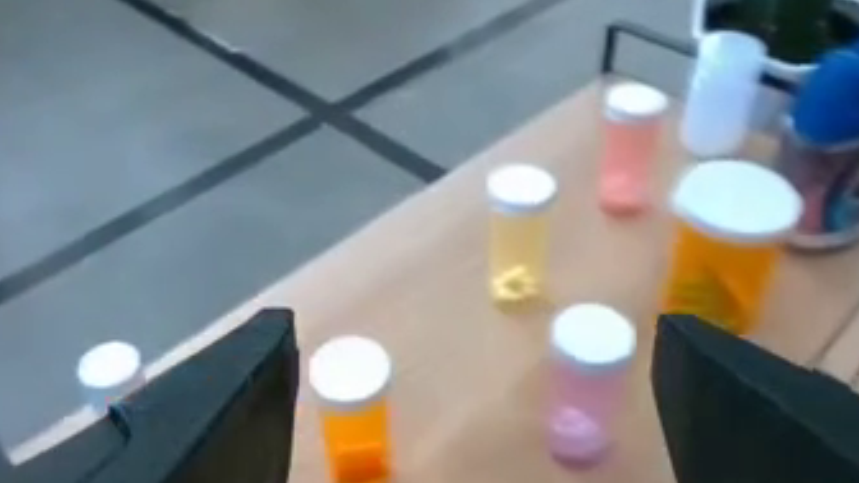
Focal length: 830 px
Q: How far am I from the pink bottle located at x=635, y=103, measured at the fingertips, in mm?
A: 296
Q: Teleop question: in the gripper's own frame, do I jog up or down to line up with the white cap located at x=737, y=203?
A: down
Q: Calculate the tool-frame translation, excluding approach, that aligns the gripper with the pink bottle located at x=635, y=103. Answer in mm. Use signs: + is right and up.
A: 90, -30
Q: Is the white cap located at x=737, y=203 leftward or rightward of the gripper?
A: right
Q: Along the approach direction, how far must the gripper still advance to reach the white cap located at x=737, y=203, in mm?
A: 202
